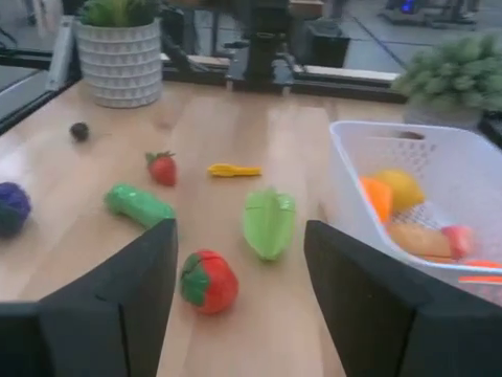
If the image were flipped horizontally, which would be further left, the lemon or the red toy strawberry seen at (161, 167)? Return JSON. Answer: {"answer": "the lemon"}
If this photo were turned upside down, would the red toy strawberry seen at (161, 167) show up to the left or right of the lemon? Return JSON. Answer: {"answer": "right"}
